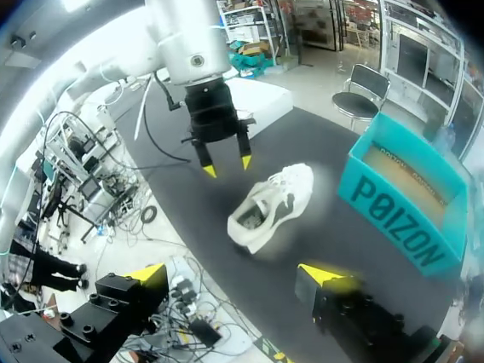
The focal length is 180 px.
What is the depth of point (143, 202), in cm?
172.2
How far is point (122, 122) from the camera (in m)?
1.232
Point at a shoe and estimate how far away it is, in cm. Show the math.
Location: (277, 200)
Endpoints: (256, 185), (286, 221)
Apparent span = sqrt((286 - 256)^2 + (221 - 185)^2) = 47 px
Physical span ≈ 11.7 cm
Depth = focal length * physical span / apparent span = 180 * 11.7 / 47 = 44.8 cm
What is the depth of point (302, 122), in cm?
63.6
